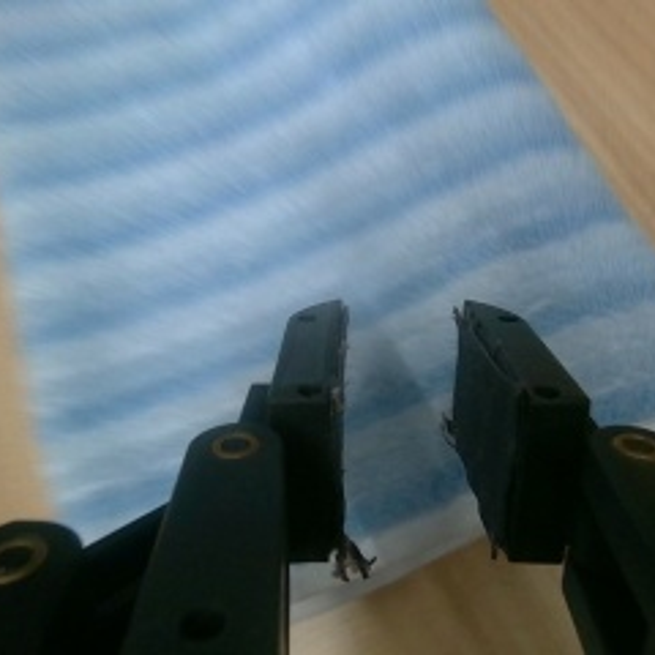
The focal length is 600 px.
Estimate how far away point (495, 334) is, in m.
0.09
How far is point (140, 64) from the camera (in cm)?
17.4
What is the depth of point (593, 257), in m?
0.14
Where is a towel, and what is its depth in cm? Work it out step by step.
Position in the image: (266, 156)
Endpoints: (16, 320), (619, 202)
Apparent span = √((619 - 16)² + (320 - 202)²) = 614 px
Real span ≈ 15.8 cm
Distance = focal length · real span / apparent span = 600 · 15.8 / 614 = 15.4 cm
